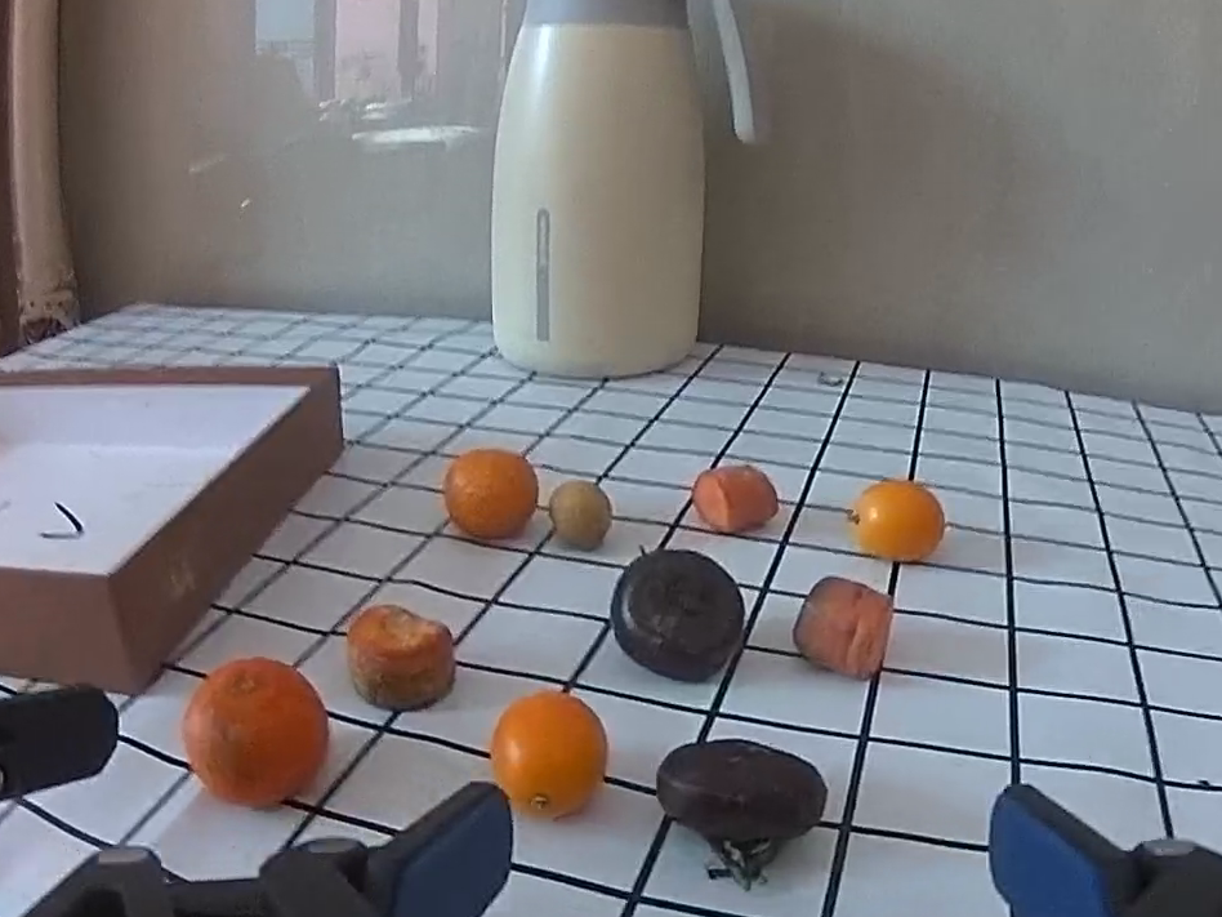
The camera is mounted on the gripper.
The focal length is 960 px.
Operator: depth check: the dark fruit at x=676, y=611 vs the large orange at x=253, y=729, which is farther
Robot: The dark fruit
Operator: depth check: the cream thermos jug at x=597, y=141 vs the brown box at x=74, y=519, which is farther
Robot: The cream thermos jug
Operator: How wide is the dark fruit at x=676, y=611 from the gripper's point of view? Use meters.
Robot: Approx. 0.044 m
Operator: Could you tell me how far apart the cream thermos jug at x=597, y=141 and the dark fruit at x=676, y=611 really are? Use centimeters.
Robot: Approx. 33.0 cm
